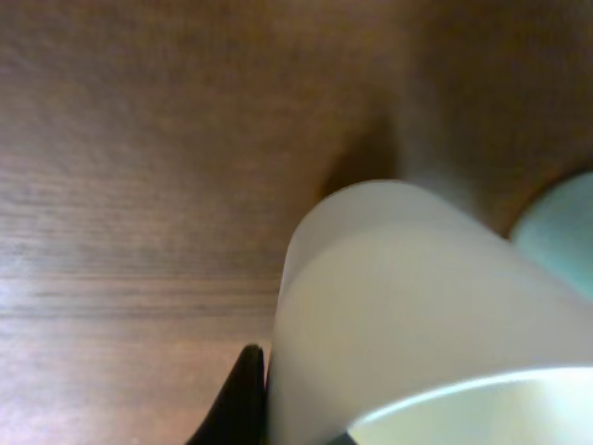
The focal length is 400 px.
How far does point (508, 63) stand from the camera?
4.77 inches

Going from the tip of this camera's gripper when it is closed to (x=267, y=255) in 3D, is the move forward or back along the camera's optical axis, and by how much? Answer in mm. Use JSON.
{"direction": "forward", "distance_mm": 50}

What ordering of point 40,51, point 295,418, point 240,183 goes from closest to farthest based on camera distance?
point 295,418, point 40,51, point 240,183

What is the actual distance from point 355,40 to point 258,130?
1.45 inches

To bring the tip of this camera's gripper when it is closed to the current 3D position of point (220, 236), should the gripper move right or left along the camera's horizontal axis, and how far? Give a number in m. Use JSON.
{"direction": "left", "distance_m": 0.021}

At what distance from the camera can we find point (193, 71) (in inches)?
4.31

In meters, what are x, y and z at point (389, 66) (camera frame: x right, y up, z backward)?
(0.027, 0.045, -0.117)

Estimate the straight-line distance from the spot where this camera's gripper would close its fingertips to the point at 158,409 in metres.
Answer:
0.117

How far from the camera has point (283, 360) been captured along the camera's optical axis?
3.26 inches

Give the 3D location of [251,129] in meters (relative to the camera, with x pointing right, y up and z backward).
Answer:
(-0.014, 0.028, -0.120)

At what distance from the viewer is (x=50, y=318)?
0.479ft

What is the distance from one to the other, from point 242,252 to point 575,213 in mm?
114

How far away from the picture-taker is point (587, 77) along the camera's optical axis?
4.99 inches

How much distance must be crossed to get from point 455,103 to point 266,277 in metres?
0.087

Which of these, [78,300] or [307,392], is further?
[78,300]

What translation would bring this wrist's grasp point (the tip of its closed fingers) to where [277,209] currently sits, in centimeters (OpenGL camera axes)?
(-0.1, 3.8, -4.1)

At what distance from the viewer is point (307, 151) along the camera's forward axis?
12.6 centimetres

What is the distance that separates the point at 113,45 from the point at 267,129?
0.156ft

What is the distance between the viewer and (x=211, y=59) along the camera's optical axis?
0.109 metres

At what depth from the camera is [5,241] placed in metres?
0.127

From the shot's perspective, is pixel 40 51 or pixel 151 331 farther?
pixel 151 331

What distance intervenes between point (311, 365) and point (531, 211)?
11.6 cm

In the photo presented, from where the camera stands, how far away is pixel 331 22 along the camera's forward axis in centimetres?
10.8

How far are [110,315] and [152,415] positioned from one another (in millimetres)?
65

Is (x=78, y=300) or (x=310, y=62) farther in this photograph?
(x=78, y=300)

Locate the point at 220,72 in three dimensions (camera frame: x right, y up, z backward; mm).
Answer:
(-21, 42, -111)

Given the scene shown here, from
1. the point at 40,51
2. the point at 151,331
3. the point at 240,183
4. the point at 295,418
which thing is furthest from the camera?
the point at 151,331
